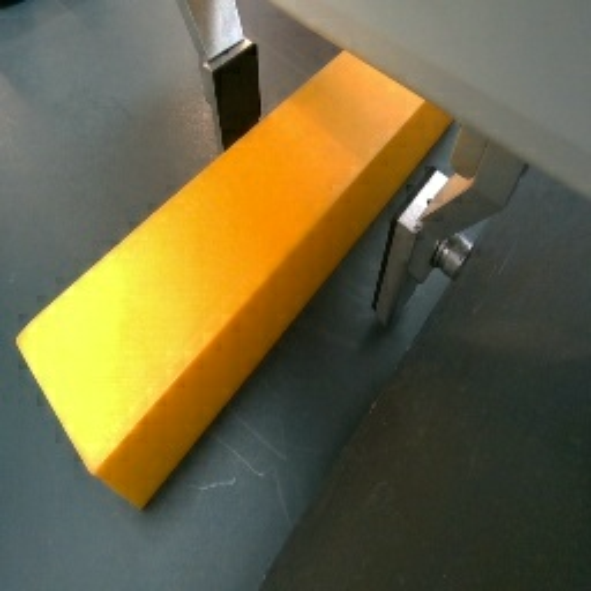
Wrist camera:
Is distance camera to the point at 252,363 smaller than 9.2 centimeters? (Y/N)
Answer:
N
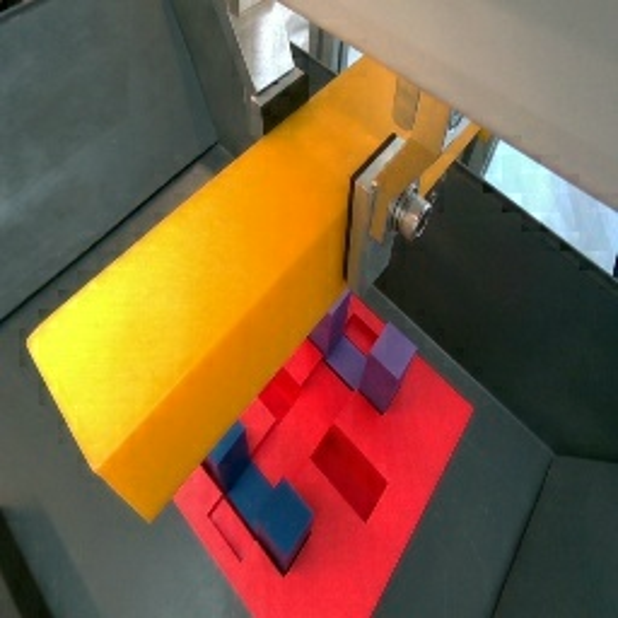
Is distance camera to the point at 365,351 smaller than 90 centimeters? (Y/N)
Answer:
Y
